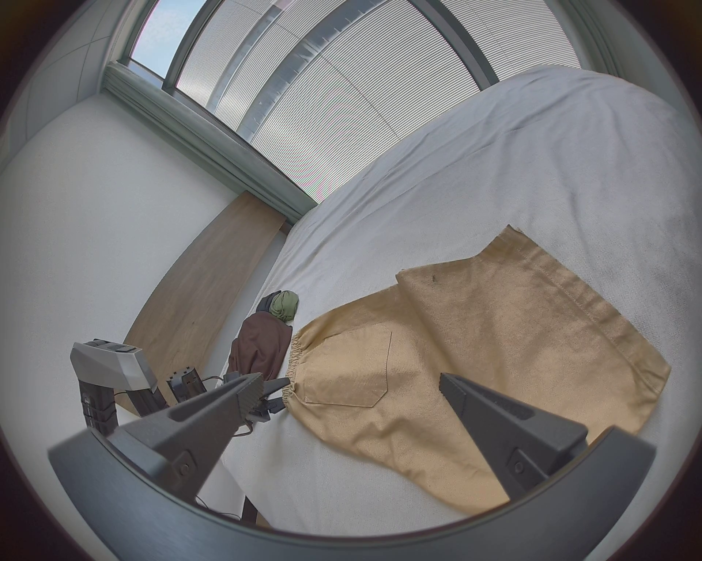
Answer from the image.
### Camera distance of pixel (501, 316)? Answer in a sentence.
Along the camera's viewing axis, pixel (501, 316) is 0.168 m out.

### Estimate the true distance between pixel (307, 322) and pixel (365, 164). Answer in a sentence.
The Euclidean distance from pixel (307, 322) to pixel (365, 164) measures 1.113 m.

### I'd like the distance from the camera to pixel (439, 357). Answer in a sentence.
From the viewpoint of this photo, pixel (439, 357) is 0.189 m away.

### Which one is farther, camera-wise: pixel (462, 148) or pixel (365, 164)? Answer in a sentence.
Seen from the camera, of pixel (462, 148) and pixel (365, 164) the further one is pixel (365, 164).

### How far off is pixel (483, 263) from whoever took this picture? Answer in a sentence.
The z-distance from the camera to pixel (483, 263) is 0.209 m.

### How far is pixel (454, 305) from where the picture was taken? Answer in a sentence.
The image puts pixel (454, 305) at a depth of 0.187 m.

### I want to know how far pixel (307, 322) is from the camera. Answer in a sentence.
The image puts pixel (307, 322) at a depth of 0.466 m.

### What is the true 3D distance from pixel (483, 263) to pixel (501, 316)? Answer in a sentence.
Going straight from pixel (483, 263) to pixel (501, 316) covers 0.073 m.

